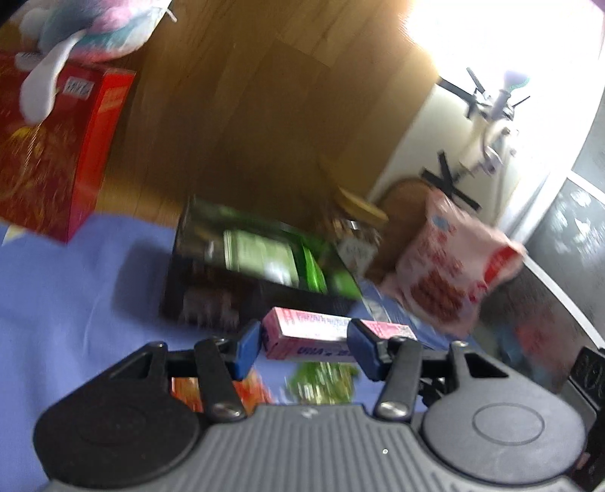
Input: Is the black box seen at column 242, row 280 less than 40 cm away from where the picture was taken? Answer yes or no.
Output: Yes.
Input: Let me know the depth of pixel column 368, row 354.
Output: 10.9 cm.
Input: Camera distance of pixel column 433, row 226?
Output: About 48.2 cm from the camera.
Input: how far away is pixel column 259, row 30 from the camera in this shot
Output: It's 26.6 cm away.
